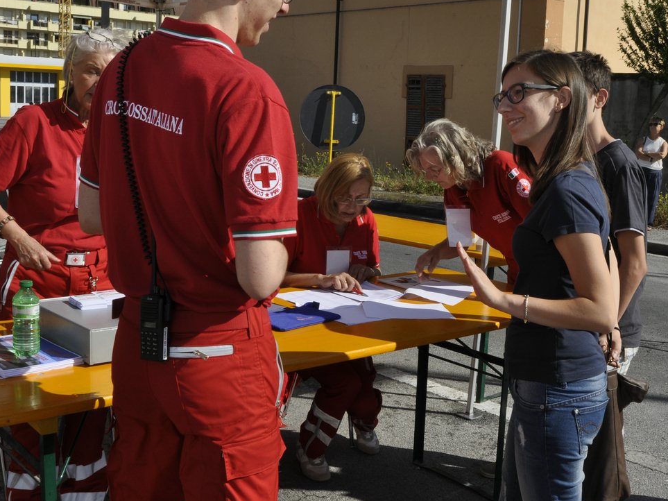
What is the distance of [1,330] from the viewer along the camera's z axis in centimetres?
291

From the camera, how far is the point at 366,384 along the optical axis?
12.4 feet

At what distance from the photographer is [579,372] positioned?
82.2 inches

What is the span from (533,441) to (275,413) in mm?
741

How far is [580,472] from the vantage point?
2102 millimetres

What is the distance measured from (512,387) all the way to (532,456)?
0.19m

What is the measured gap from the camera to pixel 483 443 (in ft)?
13.3

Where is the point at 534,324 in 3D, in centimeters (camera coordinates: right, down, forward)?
(54, 20, 213)

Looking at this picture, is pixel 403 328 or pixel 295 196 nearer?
pixel 295 196

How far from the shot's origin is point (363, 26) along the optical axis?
62.9 feet

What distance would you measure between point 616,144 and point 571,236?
93 centimetres

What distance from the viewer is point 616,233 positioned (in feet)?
8.65

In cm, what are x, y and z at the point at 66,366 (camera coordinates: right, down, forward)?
(-81, 35, 251)

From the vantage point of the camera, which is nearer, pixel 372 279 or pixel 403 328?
pixel 403 328

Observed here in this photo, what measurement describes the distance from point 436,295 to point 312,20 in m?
17.9

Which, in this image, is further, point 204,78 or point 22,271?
point 22,271

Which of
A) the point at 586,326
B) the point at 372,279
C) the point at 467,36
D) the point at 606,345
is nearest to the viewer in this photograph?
the point at 586,326

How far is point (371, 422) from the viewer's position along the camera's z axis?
12.7 ft

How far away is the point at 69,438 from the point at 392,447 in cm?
171

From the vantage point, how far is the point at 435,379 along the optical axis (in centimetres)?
510

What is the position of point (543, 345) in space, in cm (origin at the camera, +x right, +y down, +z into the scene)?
(55, 25, 209)

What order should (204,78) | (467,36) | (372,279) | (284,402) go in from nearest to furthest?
(204,78)
(284,402)
(372,279)
(467,36)

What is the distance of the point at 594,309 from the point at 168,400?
1030 mm
